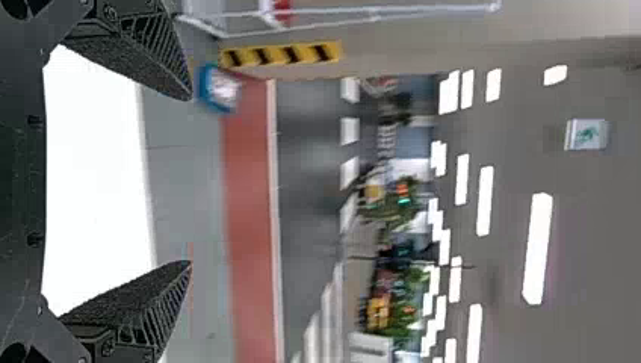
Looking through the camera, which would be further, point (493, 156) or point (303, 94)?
point (493, 156)

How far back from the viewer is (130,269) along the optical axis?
4.776ft

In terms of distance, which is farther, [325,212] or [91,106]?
[325,212]

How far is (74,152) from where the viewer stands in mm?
1191

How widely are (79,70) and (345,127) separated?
594.5 cm

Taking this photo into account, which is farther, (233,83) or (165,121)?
(233,83)

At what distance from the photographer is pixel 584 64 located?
2143mm

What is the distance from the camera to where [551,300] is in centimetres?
328.5

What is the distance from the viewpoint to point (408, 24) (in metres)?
1.761

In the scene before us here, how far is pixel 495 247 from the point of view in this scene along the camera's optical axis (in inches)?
206.06

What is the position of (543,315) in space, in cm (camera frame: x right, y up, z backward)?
(235.6, -143.1, -342.7)

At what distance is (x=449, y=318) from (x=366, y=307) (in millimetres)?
2243

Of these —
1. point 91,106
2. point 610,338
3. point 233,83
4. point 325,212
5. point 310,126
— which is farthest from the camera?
point 325,212

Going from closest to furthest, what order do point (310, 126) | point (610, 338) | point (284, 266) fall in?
point (610, 338) < point (284, 266) < point (310, 126)

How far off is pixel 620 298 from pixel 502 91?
3739 mm

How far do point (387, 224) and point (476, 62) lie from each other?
7127mm

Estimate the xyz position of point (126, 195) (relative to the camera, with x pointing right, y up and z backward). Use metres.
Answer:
(-0.853, -0.069, -1.426)

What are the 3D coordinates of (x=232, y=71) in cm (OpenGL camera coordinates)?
(-62.1, 76.0, -229.0)

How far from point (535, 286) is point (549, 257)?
0.453 meters

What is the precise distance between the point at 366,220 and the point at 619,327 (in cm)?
680.0

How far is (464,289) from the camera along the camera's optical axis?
24.152 ft

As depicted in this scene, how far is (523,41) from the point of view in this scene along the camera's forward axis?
5.391 feet

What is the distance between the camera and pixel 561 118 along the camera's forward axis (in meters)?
3.182
